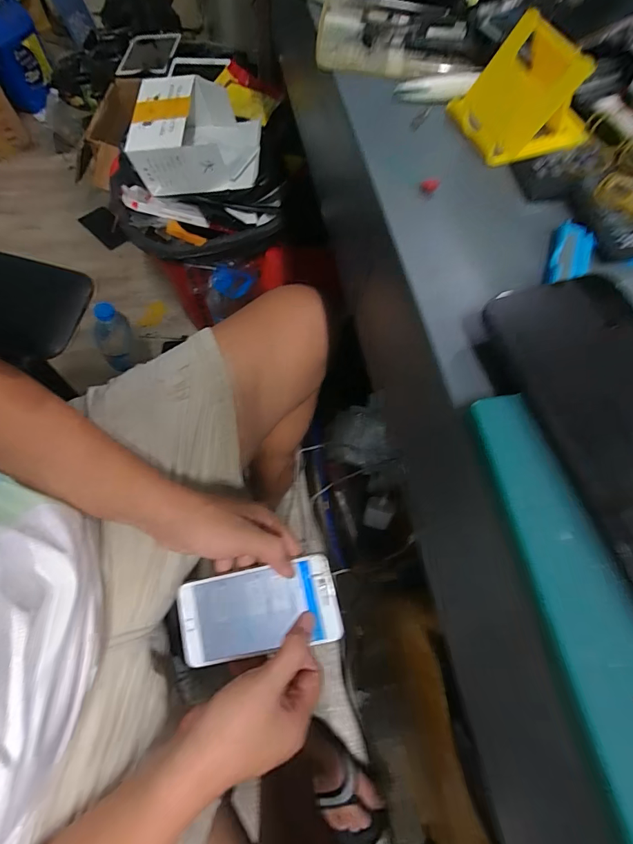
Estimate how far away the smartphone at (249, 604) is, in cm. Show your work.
Opposite edges: (179, 627), (337, 596)
Physical span across the view ≈ 15.3 cm
Span in pixels = √((337 − 179)² + (627 − 596)²) = 161 px
Focal length ≈ 400 px
Depth = focal length × physical span ÷ span in pixels = 400 × 15.3 ÷ 161 = 38.0 cm
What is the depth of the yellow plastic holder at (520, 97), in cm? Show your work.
Opposite edges: (579, 49), (484, 163)
Physical span across the view ≈ 10.1 cm
Span in pixels = √((579 − 484)² + (163 − 49)²) = 148 px
Depth = focal length × physical span ÷ span in pixels = 400 × 10.1 ÷ 148 = 27.3 cm
